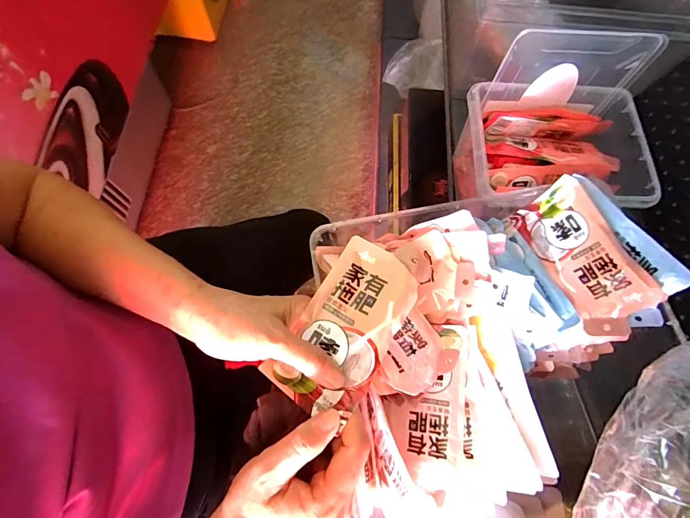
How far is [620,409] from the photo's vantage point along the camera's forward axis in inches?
9.50

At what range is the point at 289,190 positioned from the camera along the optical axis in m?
1.099

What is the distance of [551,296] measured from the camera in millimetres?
371

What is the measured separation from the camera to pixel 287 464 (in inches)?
9.00

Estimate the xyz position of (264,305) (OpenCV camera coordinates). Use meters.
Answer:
(-0.059, 0.035, 0.266)

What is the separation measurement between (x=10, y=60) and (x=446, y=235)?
657mm

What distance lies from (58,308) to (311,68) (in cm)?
121.6

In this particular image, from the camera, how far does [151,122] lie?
1.148 m

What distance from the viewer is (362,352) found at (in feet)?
0.864

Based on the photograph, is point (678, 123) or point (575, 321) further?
point (678, 123)

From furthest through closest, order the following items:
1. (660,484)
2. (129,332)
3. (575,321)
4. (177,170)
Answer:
(177,170), (575,321), (129,332), (660,484)

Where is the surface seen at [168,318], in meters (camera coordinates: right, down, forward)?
(-0.137, 0.046, 0.281)

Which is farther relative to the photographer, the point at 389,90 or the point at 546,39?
the point at 389,90

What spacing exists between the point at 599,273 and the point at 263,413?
1.060 ft

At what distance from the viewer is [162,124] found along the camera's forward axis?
115.1 cm

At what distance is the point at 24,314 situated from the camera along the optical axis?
23.1cm

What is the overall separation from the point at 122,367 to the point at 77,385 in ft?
0.120

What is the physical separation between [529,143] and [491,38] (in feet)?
0.789

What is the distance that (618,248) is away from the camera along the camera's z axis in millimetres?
331

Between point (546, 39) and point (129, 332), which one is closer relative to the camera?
point (129, 332)

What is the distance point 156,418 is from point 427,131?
32.70 inches

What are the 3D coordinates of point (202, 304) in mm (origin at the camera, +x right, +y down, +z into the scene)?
(-103, 33, 260)

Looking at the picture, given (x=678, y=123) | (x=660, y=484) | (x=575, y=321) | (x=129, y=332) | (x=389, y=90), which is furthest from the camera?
(x=389, y=90)
